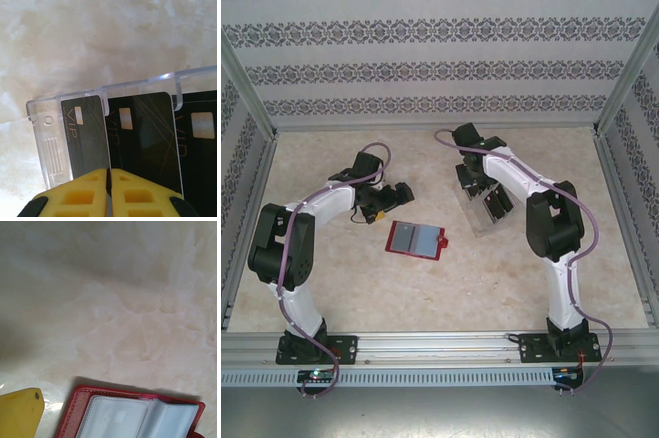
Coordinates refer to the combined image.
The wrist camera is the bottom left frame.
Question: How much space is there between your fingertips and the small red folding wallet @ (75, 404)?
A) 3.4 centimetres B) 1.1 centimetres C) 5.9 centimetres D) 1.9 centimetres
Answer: C

